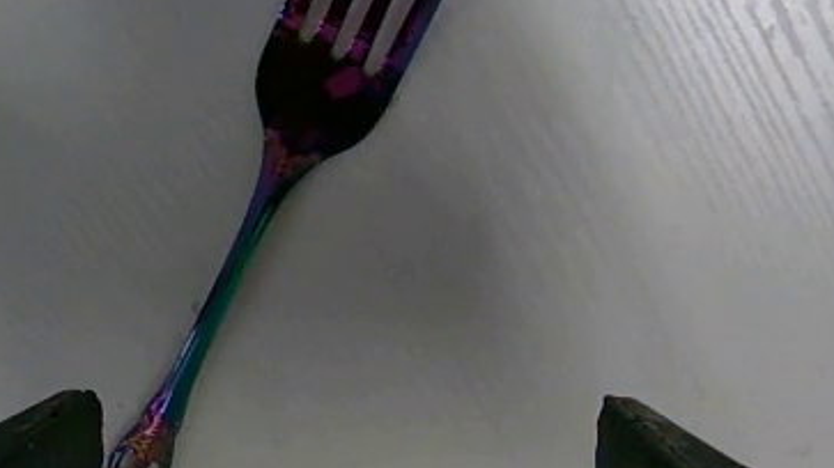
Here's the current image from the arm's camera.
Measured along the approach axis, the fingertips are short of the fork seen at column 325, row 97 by 0.07 m.
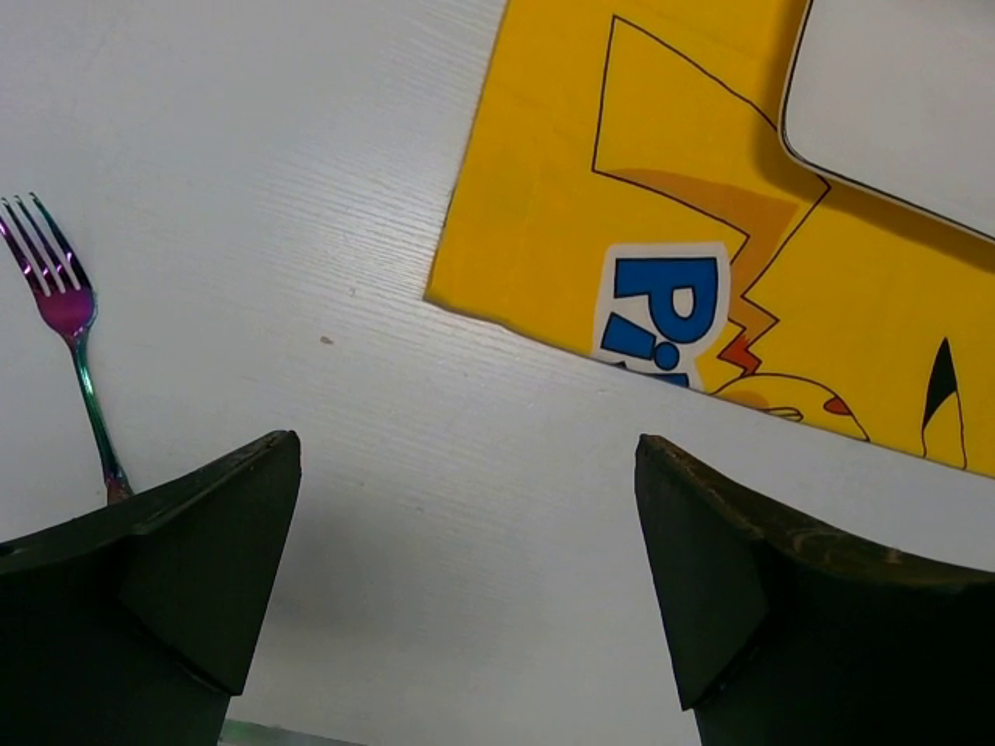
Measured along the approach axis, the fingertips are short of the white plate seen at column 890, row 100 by 0.29 m.
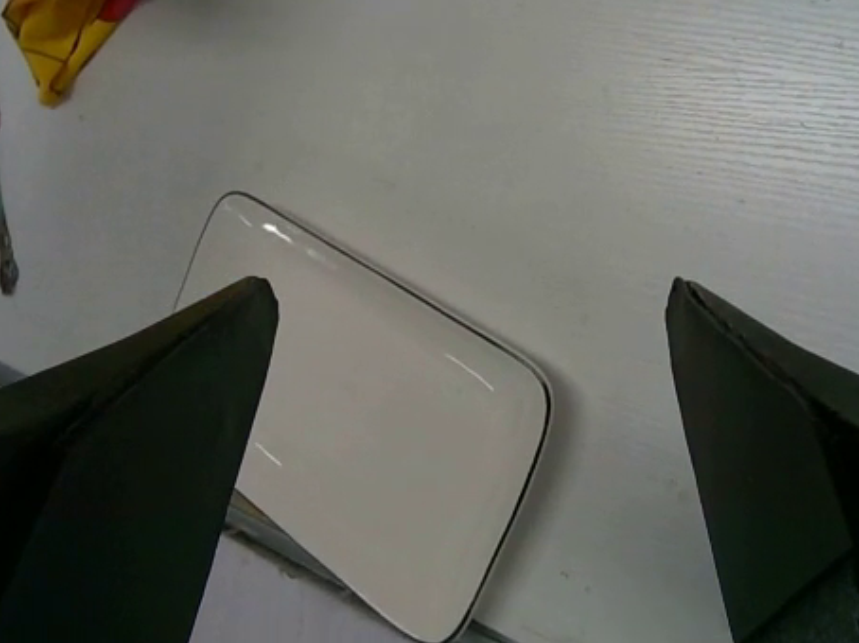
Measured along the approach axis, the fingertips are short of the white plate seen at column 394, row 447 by 0.08 m.
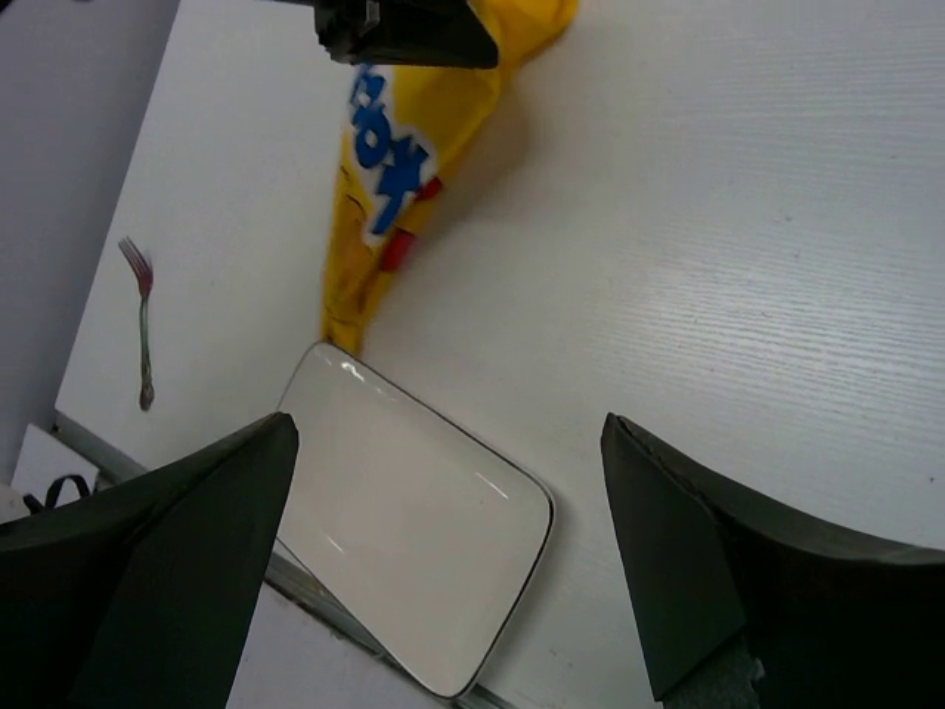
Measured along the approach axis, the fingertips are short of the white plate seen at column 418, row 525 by 0.09 m.
